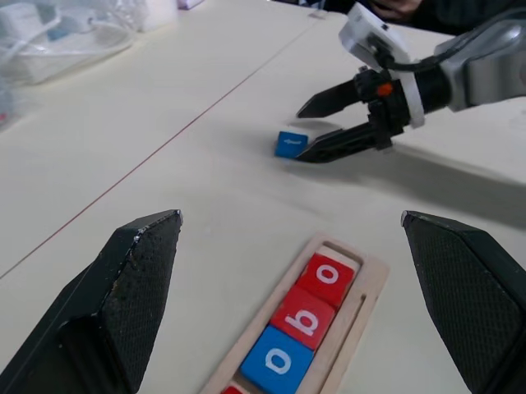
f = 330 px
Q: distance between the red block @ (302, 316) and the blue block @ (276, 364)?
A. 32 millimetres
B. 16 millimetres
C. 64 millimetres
A

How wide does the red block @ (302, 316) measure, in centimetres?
3.1 centimetres.

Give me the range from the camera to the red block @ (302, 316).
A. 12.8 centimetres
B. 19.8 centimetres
B

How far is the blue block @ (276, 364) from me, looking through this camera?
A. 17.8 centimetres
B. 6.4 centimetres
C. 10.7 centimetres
A

